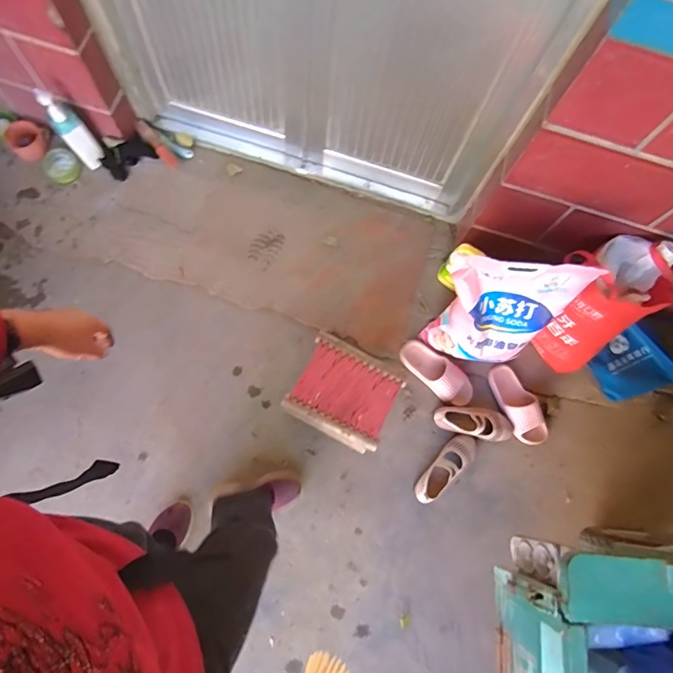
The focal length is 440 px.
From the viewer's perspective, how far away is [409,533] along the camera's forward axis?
130.4cm

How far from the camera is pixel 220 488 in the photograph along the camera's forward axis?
1.311 metres

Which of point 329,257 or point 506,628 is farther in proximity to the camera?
point 329,257

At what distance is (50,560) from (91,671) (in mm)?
72

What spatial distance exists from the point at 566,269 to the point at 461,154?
0.515 m

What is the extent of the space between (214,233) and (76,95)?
58.2 centimetres

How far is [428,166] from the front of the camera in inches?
56.18

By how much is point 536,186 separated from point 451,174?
0.354 metres

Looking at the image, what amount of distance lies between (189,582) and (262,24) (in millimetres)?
1333

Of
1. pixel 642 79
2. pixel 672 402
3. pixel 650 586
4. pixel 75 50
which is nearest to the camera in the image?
pixel 650 586

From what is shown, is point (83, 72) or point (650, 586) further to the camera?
point (83, 72)

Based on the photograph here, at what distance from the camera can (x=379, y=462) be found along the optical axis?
1.348m

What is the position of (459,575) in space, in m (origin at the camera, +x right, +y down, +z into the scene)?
(0.361, 0.700, 1.294)

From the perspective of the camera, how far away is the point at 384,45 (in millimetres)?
1159

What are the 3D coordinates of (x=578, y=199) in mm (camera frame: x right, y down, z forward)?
(627, -355, 1142)

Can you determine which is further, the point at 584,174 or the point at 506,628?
the point at 584,174

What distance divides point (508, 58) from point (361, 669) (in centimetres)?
157.8

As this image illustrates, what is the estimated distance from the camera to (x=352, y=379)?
3.980ft

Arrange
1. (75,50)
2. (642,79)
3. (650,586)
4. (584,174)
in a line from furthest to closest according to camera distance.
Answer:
(75,50), (584,174), (642,79), (650,586)

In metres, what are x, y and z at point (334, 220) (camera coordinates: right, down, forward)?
(-0.006, -0.398, 1.513)

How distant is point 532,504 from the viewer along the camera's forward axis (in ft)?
4.454

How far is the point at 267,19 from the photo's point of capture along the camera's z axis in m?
1.192

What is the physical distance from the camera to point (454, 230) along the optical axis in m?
1.559
